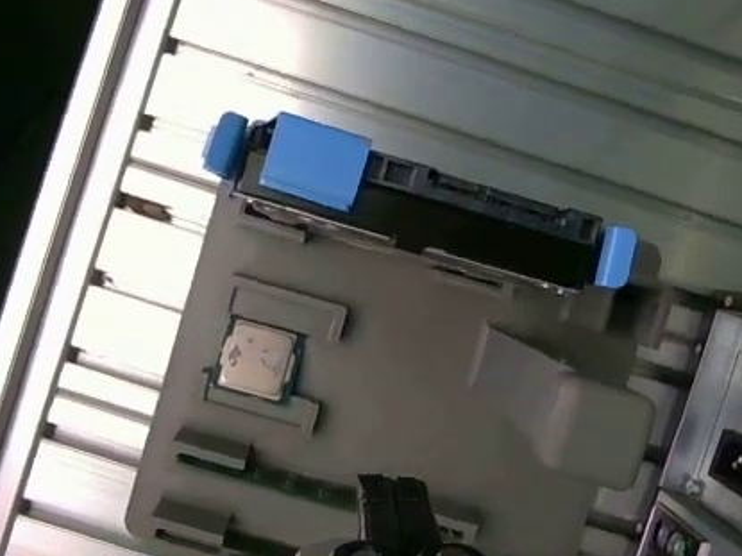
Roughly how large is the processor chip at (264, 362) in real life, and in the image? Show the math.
Physical size ≈ 3.4 cm
Edges: (221, 351), (292, 369)
Size in pixels = √((292 − 221)² + (369 − 351)²) = 73 px
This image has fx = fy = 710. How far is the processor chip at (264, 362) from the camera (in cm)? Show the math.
Depth = focal length × physical size / size in pixels = 710 × 3.4 / 73 = 33.1 cm
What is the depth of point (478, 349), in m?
0.34
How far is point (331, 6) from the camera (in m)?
0.35
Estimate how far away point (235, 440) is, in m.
0.34
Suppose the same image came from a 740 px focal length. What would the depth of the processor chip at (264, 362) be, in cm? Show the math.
Depth = focal length × physical size / size in pixels = 740 × 3.4 / 73 = 34.5 cm
